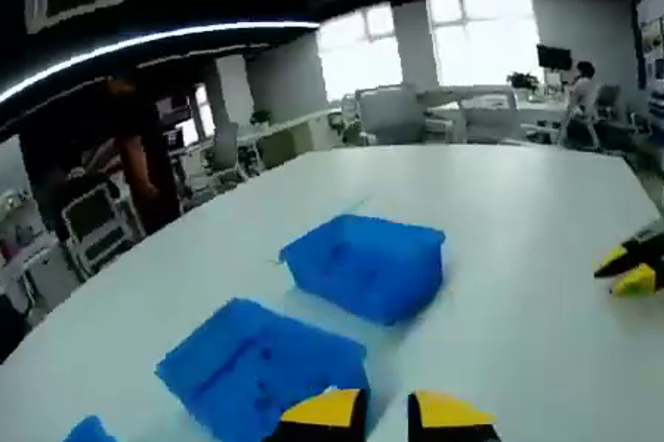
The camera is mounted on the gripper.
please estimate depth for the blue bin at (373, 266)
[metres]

0.398 m or so.

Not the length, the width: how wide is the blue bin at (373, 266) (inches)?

Just about 7.6 in.

